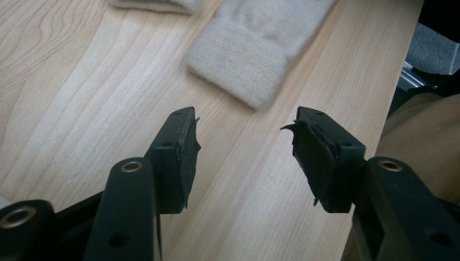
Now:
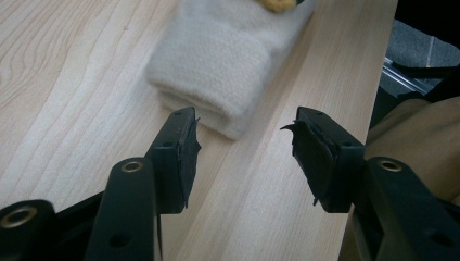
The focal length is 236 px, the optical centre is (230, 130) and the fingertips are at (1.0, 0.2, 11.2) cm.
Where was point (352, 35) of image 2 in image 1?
[376, 23]
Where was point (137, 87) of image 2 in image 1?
[166, 53]
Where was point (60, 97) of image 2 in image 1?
[94, 55]
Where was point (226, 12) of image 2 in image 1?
out of view
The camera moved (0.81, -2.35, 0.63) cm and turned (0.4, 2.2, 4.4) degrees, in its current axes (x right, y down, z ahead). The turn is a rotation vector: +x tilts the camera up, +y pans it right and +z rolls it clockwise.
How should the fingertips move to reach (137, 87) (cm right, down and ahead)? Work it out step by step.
Match in image 1: (166, 53)
Lens distortion: small
Corrected for the turn = (166, 53) rotated by (-0.4, -2.2, -4.4) degrees = (151, 59)
Disparity in y = 59 - 87 = -28 px
Pixels from centre = 59 - 130 = -71 px
Depth = (focal length * move down - pixels from centre * move ahead) / disparity = (236 * (-2.35) - (-71) * 0.63) / (-28) = (-554.6 - (-44.73)) / (-28) = -509.87 / (-28) = 18.2 cm
Right of the camera = (x - centre x) * depth / focal length = (137 - 230) * 18.2 / 236 = -7.2 cm
Down from the camera = (y - centre y) * depth / focal length = (87 - 130) * 18.2 / 236 = -3.3 cm
Offset = (right, down, depth) - fingertips = (-7.2, -3.3, 18.2) - (1.0, 0.2, 11.2) = (-8.2, -3.5, 7.0) cm
If I closed now, would that point be between the fingertips? no
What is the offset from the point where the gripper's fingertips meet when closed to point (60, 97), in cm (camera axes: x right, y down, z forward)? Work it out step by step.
Match in image 1: (94, 55)
Lens distortion: small
Corrected for the turn = (94, 55) rotated by (-0.4, -2.2, -4.4) degrees = (76, 66)
Disparity in y = 66 - 97 = -31 px
Pixels from centre = 66 - 130 = -64 px
Depth = (focal length * move down - pixels from centre * move ahead) / disparity = (236 * (-2.35) - (-64) * 0.63) / (-31) = (-554.6 - (-40.32)) / (-31) = -514.28 / (-31) = 16.6 cm
Right of the camera ≈ -12.1 cm
Down from the camera ≈ -2.4 cm
Offset = (right, down, depth) - fingertips = (-12.1, -2.4, 16.6) - (1.0, 0.2, 11.2) = (-13.1, -2.6, 5.4) cm
If I closed now, would that point be between the fingertips? no
